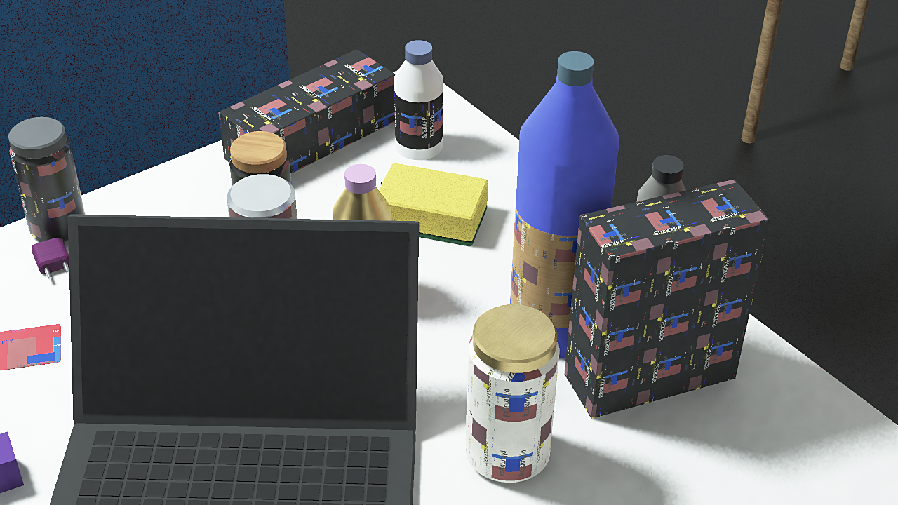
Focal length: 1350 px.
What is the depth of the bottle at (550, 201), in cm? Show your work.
Actual size ≈ 8.2 cm
Endpoints: (516, 198), (607, 208)
Size in the image = √((607 − 516)² + (208 − 198)²) = 92 px
Distance from the camera = focal length × actual size / size in the image = 1350 × 8.2 / 92 = 120.3 cm
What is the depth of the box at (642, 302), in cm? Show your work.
Actual size ≈ 17.1 cm
Endpoints: (569, 320), (757, 276)
Size in the image = √((757 − 569)² + (320 − 276)²) = 193 px
Distance from the camera = focal length × actual size / size in the image = 1350 × 17.1 / 193 = 119.6 cm
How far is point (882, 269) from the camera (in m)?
2.449
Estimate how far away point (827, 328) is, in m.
2.330
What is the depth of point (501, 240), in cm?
143.8
